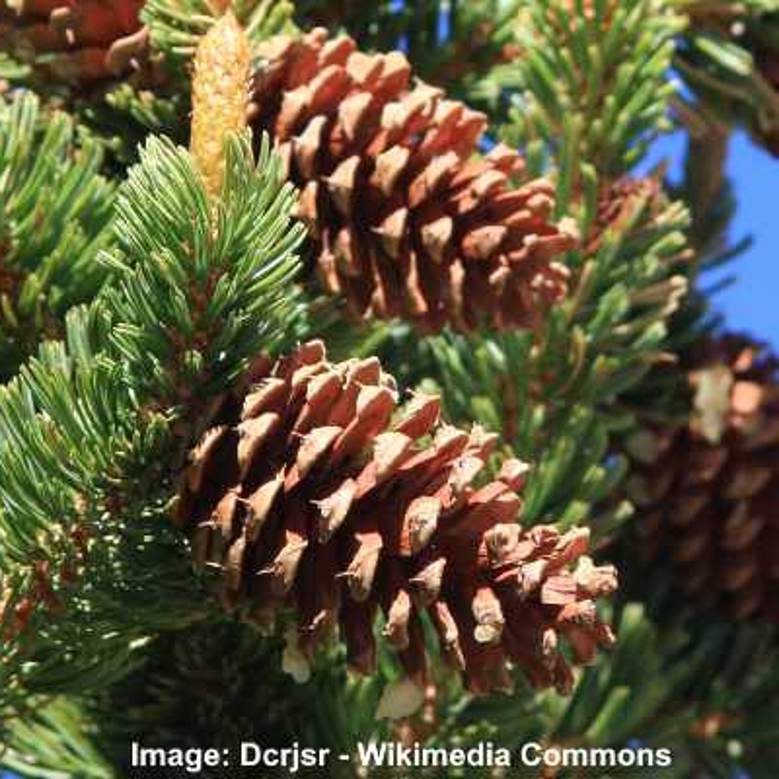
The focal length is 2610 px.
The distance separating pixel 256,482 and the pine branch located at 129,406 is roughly 2.8 centimetres.
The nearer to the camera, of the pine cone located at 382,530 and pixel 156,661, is the pine cone located at 382,530.
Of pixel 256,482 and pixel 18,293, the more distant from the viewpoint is pixel 18,293.
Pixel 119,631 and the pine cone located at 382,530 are 6.2 centimetres apart.
